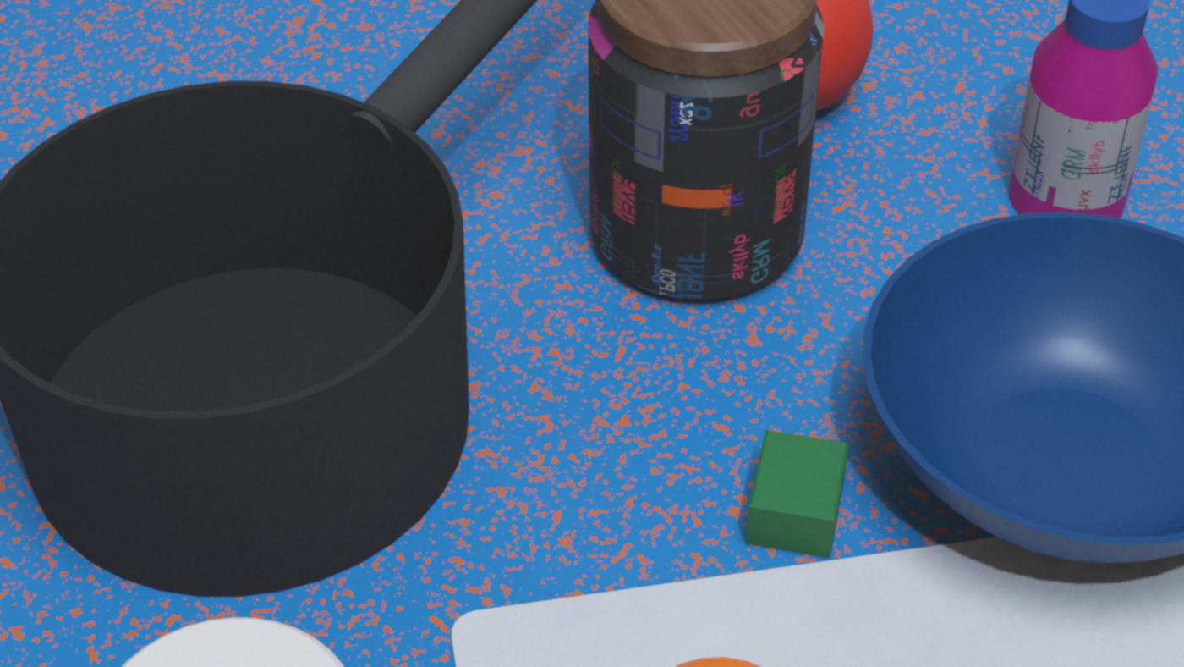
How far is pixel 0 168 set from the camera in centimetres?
85.6

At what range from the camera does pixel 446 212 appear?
71.3 cm

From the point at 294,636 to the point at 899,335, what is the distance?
27.7cm

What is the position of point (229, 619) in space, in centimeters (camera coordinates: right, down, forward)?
(-10.1, 8.0, 55.9)

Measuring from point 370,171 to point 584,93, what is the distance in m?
0.165

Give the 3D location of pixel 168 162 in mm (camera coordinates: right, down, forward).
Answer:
(-161, -65, 760)

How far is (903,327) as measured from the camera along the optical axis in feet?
2.411

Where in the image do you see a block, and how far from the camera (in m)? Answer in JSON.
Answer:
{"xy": [797, 493], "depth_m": 0.697}

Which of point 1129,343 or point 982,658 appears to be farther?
point 1129,343

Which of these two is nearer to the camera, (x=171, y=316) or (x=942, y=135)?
(x=171, y=316)

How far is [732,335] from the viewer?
783mm

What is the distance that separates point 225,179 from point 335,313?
6.7 cm

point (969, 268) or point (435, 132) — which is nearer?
point (969, 268)

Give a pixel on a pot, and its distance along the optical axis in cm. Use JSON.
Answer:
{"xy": [238, 308], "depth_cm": 78.9}

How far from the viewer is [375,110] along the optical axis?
2.402 feet

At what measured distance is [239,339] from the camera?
77.8 cm

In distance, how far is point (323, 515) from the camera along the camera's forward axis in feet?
2.219

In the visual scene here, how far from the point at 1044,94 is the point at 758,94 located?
135mm

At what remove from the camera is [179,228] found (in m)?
0.782
